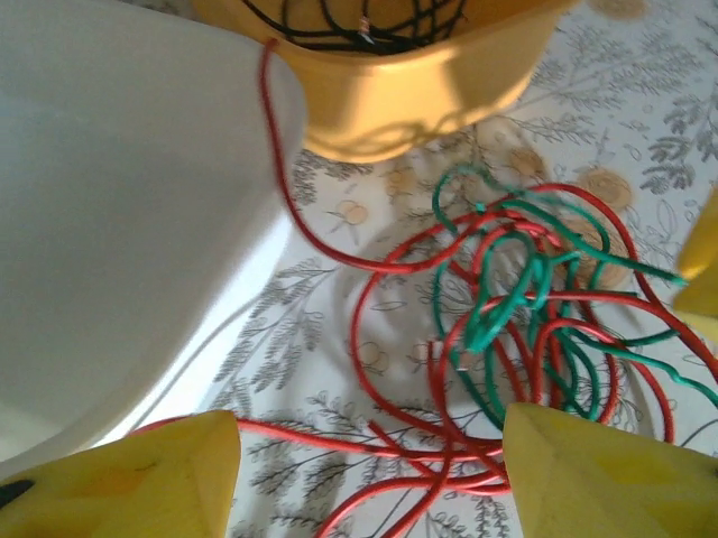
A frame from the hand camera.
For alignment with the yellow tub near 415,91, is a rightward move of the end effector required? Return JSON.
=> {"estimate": true}
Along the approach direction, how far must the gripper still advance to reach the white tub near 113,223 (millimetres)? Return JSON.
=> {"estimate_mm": 111}
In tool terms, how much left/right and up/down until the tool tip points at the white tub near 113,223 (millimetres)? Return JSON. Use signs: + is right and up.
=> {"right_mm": -112, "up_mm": 7}
